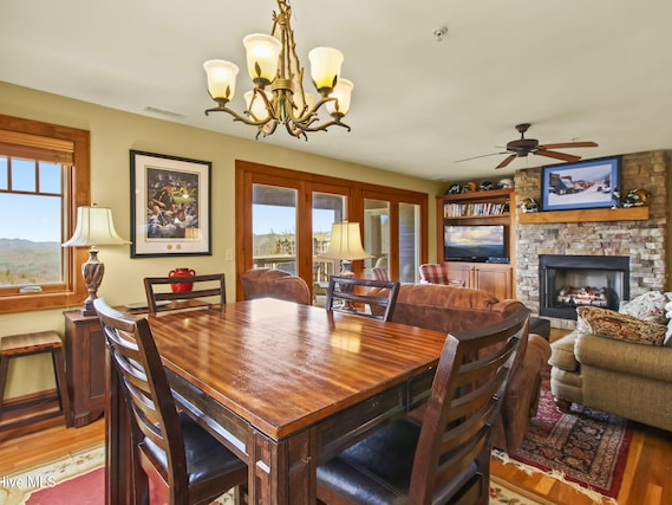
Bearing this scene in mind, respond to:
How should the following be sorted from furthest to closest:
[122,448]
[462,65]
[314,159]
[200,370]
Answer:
[314,159], [462,65], [122,448], [200,370]

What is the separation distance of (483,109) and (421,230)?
140 inches

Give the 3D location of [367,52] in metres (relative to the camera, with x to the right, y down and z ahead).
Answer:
(0.19, -1.20, 2.18)

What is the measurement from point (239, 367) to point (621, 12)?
242 centimetres

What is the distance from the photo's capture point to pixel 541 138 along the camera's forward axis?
4.07 meters

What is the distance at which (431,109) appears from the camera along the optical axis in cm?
315

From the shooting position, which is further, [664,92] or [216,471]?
[664,92]

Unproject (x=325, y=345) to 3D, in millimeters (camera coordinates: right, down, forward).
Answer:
(-41, 345, 1333)

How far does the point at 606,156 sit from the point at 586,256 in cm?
138

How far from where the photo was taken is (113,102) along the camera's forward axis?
2.83m

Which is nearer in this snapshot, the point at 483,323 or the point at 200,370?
the point at 200,370

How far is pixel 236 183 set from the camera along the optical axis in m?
3.85

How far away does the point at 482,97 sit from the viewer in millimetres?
2895

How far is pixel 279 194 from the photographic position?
4.32m

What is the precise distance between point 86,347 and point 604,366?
3.44m

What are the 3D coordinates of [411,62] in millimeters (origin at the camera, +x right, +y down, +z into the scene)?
(476, -1207, 2302)

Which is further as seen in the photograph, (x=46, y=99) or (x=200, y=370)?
(x=46, y=99)

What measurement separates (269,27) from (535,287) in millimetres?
5418

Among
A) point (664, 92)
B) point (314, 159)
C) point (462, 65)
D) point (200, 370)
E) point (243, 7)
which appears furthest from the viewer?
point (314, 159)

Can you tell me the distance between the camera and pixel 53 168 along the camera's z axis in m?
2.74

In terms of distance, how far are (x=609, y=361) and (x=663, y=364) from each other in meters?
0.25

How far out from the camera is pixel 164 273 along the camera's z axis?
3.29m

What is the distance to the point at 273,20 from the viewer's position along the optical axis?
1773 mm
